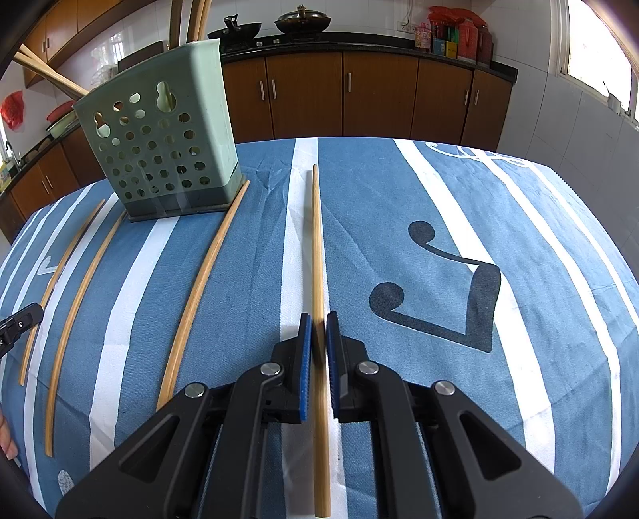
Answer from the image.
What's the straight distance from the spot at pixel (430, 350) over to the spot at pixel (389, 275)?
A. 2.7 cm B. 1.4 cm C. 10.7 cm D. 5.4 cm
D.
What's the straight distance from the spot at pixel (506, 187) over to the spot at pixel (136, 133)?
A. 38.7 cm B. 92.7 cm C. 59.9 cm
A.
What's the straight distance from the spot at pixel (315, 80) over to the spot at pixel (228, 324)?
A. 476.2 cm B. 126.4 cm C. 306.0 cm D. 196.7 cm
B.
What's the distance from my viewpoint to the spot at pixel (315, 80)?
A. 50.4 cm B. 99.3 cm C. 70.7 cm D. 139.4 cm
B.
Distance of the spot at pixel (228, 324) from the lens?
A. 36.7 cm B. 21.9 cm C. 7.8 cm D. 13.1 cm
D.
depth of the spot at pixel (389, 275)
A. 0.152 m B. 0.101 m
A.
